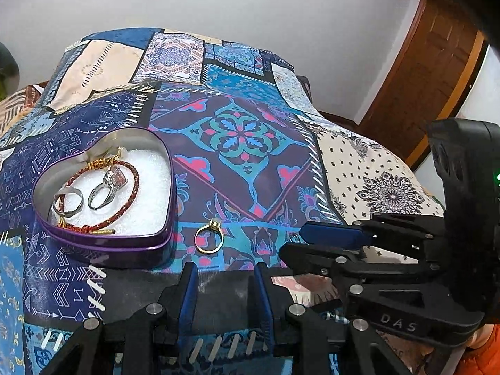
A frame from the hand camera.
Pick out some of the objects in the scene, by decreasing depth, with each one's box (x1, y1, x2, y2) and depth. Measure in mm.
1. ring: [194, 218, 224, 254], 148 mm
2. red braided bracelet: [58, 157, 139, 233], 127 mm
3. ring: [88, 165, 128, 210], 122 mm
4. ring: [52, 186, 84, 218], 110 mm
5. white foam pad: [51, 150, 171, 236], 110 mm
6. heart-shaped metal tin: [33, 128, 176, 269], 103 mm

